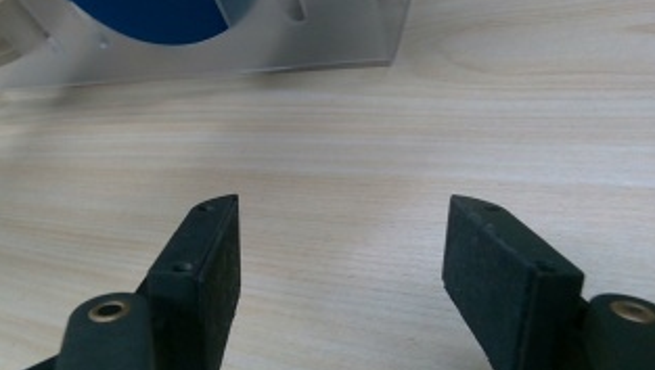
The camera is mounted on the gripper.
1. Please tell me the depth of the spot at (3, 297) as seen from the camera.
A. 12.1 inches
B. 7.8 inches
B
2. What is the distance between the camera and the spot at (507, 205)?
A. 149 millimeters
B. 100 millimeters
A
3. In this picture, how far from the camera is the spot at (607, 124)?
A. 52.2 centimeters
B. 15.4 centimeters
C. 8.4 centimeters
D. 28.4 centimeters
B
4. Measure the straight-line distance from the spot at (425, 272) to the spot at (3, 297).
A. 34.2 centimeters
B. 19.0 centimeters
B
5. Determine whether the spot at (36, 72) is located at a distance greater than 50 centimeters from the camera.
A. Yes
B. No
B
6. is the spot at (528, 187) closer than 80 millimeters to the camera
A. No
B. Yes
A
